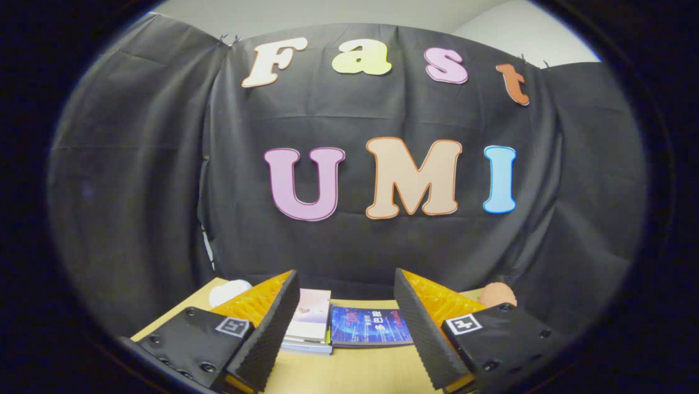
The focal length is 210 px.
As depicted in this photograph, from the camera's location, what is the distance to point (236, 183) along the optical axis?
777mm

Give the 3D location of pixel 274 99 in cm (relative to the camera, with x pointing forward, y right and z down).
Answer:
(70.7, -30.5, -45.2)

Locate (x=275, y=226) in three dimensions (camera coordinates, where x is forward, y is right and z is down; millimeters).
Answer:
(788, -298, 138)

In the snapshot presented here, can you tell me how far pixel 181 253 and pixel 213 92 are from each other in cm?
87.7

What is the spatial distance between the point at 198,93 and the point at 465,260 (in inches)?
59.39

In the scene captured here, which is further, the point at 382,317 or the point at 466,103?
the point at 466,103

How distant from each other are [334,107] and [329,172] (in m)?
0.281

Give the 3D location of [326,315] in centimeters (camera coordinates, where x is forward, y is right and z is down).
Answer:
(46.3, -6.3, 36.5)

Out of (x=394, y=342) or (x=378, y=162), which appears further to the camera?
(x=378, y=162)

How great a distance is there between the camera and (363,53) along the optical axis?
637 mm

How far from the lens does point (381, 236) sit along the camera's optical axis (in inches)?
29.98

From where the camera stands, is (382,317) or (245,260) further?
(245,260)

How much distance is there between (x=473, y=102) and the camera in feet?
2.135

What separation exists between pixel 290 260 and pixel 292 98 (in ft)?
2.472

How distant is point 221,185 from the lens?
2.540ft

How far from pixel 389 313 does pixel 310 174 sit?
2.002 ft

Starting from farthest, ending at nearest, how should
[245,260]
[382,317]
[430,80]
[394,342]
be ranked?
[245,260], [430,80], [382,317], [394,342]

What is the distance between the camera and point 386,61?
25.22 inches

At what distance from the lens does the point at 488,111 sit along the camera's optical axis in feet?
2.137

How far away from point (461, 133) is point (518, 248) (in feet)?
2.271

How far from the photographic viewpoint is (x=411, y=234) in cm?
75.2

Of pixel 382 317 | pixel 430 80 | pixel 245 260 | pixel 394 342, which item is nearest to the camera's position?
pixel 394 342

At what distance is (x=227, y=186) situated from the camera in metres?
0.781
